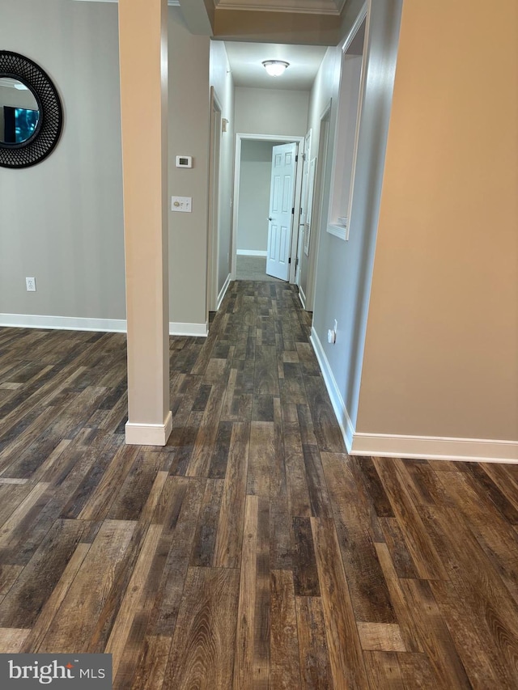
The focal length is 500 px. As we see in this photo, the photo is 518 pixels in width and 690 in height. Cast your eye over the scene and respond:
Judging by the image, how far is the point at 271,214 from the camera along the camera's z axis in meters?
8.27

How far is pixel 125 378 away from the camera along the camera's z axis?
11.2 feet

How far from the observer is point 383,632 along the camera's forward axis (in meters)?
1.52

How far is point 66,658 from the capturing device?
54.4 inches

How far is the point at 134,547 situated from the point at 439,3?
248 cm

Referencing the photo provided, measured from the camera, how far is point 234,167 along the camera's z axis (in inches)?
280

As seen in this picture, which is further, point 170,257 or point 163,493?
point 170,257

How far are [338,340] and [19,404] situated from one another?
1.96 m

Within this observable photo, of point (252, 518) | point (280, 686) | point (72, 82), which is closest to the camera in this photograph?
point (280, 686)

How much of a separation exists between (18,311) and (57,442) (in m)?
2.36

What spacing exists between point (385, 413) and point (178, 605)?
1.41m

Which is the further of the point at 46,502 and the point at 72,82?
the point at 72,82

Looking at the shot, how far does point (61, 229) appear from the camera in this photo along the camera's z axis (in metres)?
4.28

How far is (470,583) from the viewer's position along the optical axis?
5.69 ft

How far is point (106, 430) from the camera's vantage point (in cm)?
269

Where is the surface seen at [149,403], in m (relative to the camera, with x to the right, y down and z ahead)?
(-0.56, 0.30, 2.53)

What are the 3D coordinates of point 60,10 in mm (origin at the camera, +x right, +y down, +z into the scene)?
(-1541, -2599, 3879)

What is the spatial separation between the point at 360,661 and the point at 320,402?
1886 millimetres

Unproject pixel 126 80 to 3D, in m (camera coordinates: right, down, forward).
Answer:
(-0.56, -1.13, 2.13)

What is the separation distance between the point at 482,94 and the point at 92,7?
128 inches

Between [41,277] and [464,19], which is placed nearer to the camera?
[464,19]

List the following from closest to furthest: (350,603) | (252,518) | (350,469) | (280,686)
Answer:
(280,686), (350,603), (252,518), (350,469)

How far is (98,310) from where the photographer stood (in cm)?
449
